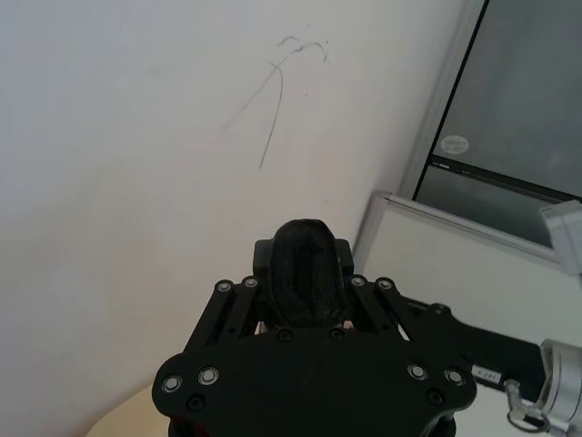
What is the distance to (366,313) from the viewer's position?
140 millimetres

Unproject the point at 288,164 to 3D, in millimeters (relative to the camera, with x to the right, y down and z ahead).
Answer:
(-2, -69, 447)

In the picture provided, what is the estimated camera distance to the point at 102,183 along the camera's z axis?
0.809 feet

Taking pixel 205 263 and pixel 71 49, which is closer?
pixel 71 49

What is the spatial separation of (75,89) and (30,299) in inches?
5.53

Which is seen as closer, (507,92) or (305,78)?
(305,78)

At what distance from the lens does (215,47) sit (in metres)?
0.282

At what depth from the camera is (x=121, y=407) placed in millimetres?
345

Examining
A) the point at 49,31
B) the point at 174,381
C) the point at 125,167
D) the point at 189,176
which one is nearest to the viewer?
the point at 174,381

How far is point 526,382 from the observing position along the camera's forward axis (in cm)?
26.5

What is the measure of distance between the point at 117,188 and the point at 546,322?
0.800 metres

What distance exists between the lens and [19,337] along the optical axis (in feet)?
0.793

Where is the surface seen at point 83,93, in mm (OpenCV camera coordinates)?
(-125, -76, 213)

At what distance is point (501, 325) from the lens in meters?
0.736

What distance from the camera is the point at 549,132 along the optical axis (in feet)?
2.645

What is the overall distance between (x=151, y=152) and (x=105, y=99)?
2.08 inches

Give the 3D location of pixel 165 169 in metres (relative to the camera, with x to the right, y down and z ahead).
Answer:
(-0.100, -0.040, 0.288)

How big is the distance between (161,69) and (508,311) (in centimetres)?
77.2

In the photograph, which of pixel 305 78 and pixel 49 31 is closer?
pixel 49 31

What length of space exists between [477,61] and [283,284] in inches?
35.81

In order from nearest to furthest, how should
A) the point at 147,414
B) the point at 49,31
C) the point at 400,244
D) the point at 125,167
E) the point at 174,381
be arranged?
1. the point at 174,381
2. the point at 49,31
3. the point at 125,167
4. the point at 147,414
5. the point at 400,244

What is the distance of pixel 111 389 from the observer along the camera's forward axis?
0.342 m

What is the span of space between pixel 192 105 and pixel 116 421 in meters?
0.301
